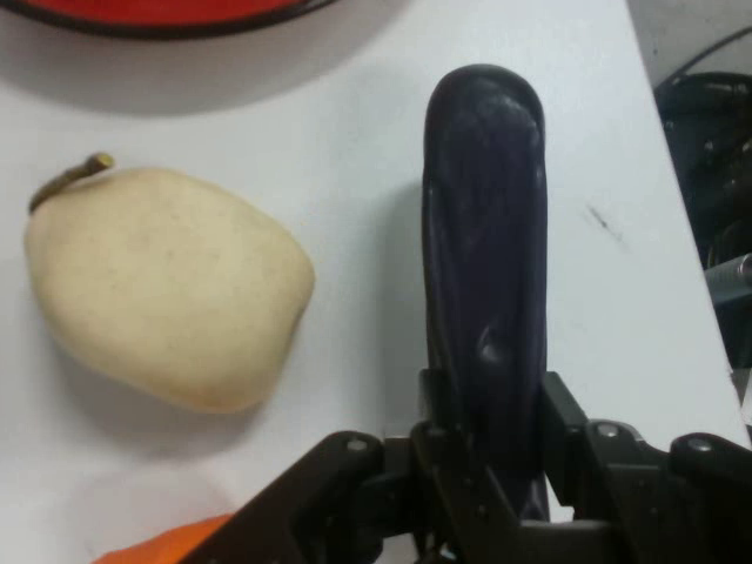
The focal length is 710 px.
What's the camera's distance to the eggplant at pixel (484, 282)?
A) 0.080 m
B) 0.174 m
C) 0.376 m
B)
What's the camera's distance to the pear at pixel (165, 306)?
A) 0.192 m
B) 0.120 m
A)
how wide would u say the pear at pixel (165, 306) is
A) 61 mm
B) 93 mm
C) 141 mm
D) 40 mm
A)
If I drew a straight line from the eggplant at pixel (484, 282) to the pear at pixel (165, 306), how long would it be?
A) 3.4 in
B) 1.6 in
A)
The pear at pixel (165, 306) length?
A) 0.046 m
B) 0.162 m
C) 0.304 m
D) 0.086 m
D)
